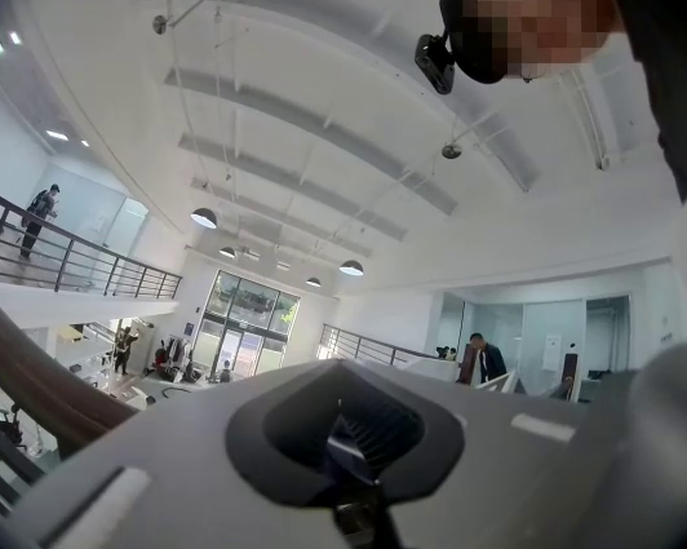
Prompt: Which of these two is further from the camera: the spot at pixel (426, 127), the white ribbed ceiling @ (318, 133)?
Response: The white ribbed ceiling @ (318, 133)

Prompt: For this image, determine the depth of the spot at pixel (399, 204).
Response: 3.52 metres

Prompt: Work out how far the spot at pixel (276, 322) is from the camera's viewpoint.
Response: 6.92 metres

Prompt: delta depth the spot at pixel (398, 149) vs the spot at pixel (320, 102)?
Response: 0.44 metres

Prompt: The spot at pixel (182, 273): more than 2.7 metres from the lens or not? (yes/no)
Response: Yes

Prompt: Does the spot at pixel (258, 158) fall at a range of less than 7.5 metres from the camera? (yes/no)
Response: Yes

